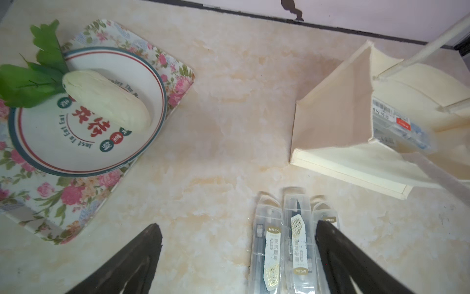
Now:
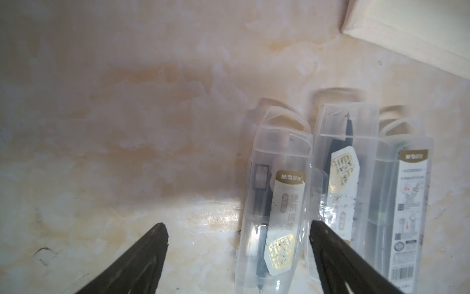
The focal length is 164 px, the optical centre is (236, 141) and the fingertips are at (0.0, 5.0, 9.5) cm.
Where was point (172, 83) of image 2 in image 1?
[219, 184]
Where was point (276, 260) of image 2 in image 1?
[270, 280]
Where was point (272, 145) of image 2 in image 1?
[264, 213]
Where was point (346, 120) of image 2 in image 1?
[296, 202]
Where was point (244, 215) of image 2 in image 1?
[251, 254]
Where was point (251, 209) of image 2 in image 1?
[255, 249]
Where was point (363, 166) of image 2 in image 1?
[307, 225]
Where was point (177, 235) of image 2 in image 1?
[214, 268]
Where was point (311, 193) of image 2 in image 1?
[284, 239]
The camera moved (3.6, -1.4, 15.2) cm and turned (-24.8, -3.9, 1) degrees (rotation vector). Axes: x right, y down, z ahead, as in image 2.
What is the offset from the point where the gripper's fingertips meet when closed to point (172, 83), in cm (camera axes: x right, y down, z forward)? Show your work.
Same point in image 1: (219, 184)
Lens distortion: small
Corrected for the turn = (219, 184) rotated by (24.8, 3.9, -1) degrees = (231, 112)
Disparity in x = 231 − 172 = 59 px
Pixels from centre = 231 − 236 = -5 px
Depth = (focal length × move right − pixels from centre × move ahead) ÷ disparity = (164 × 3.6 − (-5) × 15.2) ÷ 59 = (590.4 − (-76)) ÷ 59 = 666.4 ÷ 59 = 11.3 cm
Right of the camera ≈ -4.4 cm
Down from the camera ≈ -3.7 cm
From the fingertips = (right, down, depth) − fingertips = (-4.4, -3.7, 11.3) − (0.0, 5.0, 9.5) = (-4.4, -8.7, 1.8) cm
Would the fingertips close on that exact spot? no
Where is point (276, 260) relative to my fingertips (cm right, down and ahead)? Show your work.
Same point in image 1: (270, 280)
Lens distortion: small
Corrected for the turn = (270, 280) rotated by (24.8, 3.9, -1) degrees = (275, 187)
Disparity in y = 187 − 260 = -73 px
Pixels from centre = 187 − 141 = 46 px
Depth = (focal length × move down − pixels from centre × move ahead) ÷ disparity = (164 × (-1.4) − 46 × 15.2) ÷ (-73) = (-229.6 − 699.2) ÷ (-73) = -928.8 ÷ (-73) = 12.7 cm
Right of the camera ≈ 3.1 cm
Down from the camera ≈ 8.7 cm
From the fingertips = (right, down, depth) − fingertips = (3.1, 8.7, 12.7) − (0.0, 5.0, 9.5) = (3.1, 3.7, 3.2) cm
Would the fingertips close on that exact spot? no
